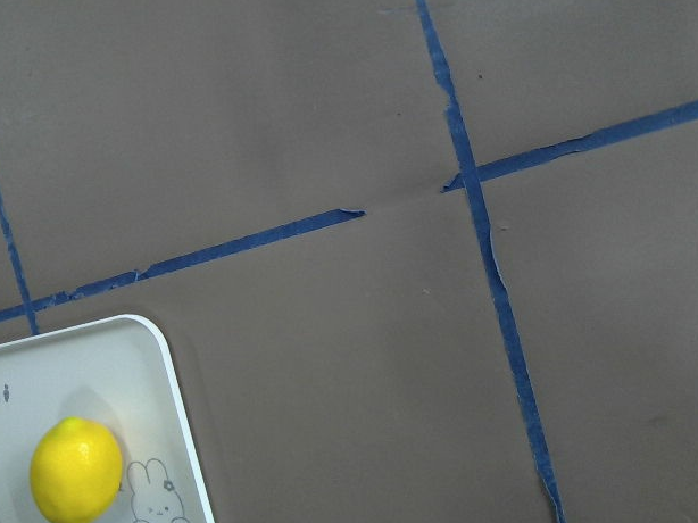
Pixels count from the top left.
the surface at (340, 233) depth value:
36.7 cm.
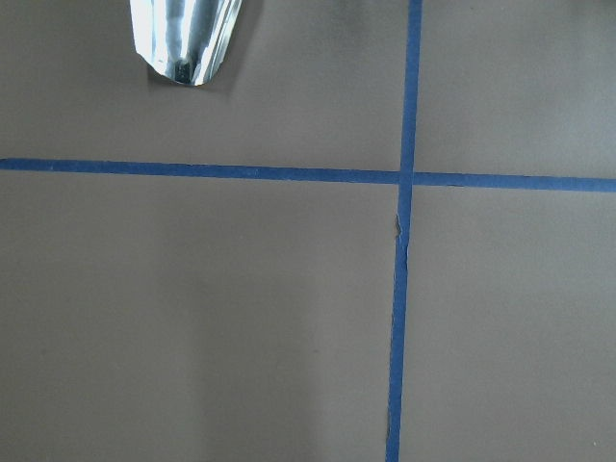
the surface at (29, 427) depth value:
36.8 cm.
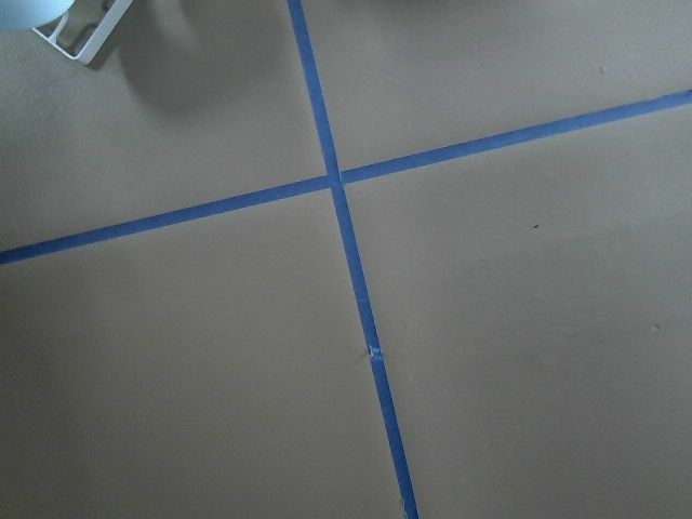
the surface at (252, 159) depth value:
37.6 cm.
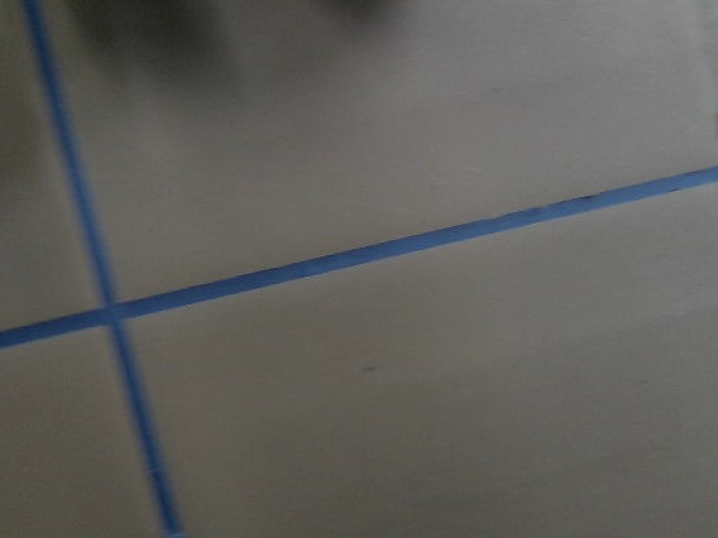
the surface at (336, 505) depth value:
34.4 cm.
